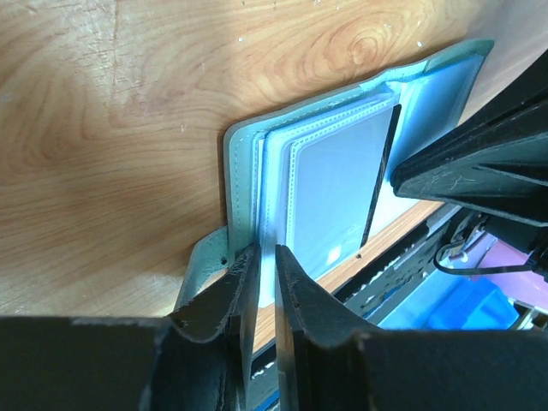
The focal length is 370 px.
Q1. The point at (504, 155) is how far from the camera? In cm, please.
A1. About 16.5 centimetres

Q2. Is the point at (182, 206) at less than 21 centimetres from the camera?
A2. Yes

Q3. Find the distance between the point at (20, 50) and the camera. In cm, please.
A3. About 6.6 centimetres

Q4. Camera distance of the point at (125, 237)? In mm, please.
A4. About 105 millimetres

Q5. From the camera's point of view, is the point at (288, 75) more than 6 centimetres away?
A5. Yes

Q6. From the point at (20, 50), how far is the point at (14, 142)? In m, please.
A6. About 0.018 metres

